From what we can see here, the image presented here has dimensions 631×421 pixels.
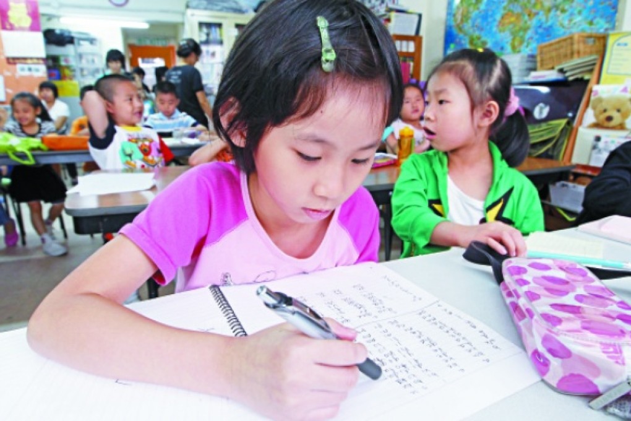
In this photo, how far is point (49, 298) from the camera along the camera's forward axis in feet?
1.53

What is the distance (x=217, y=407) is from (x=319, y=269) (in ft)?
1.22

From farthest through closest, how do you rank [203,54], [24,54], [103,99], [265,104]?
[203,54] → [24,54] → [103,99] → [265,104]

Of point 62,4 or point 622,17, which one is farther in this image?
point 62,4

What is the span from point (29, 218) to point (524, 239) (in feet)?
13.0

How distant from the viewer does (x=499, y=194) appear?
1.10 m

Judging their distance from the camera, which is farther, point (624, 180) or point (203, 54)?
point (203, 54)

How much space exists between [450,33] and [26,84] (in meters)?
5.05

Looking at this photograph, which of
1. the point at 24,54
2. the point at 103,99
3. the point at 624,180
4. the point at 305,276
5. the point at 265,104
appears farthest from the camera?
the point at 24,54

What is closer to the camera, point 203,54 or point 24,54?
point 24,54

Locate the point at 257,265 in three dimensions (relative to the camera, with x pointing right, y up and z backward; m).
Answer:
(-0.10, -0.09, -0.70)

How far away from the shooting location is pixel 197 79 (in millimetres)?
3703

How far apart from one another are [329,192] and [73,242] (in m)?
2.92

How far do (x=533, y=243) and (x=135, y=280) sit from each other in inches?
27.1

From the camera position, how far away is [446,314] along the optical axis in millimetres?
533

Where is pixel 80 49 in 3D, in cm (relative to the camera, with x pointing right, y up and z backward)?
(-387, 266, -670)

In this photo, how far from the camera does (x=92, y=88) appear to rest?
2250 mm

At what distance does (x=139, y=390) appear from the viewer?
379 millimetres

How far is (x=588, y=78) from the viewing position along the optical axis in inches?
90.0

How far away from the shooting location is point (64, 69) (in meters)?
6.50

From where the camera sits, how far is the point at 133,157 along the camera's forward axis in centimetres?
197

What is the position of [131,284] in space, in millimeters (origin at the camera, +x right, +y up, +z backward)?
(-246, -99, -543)

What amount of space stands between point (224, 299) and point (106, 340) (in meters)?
0.17
